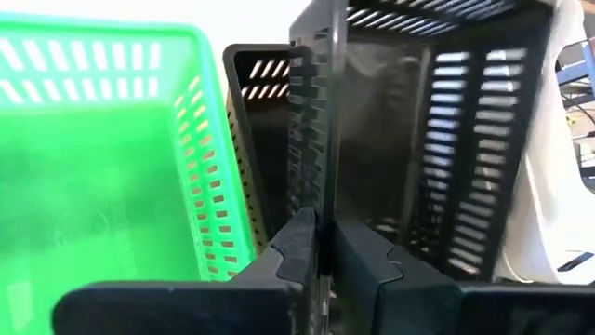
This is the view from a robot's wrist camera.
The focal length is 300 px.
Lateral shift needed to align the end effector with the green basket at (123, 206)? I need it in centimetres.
10.4 cm left, more or less.
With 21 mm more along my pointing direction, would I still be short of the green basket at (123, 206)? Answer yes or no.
yes
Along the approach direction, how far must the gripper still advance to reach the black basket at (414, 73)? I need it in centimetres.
Around 8.4 cm forward.
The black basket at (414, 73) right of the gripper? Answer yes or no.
yes
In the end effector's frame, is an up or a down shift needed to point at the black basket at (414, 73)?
The gripper should go up.
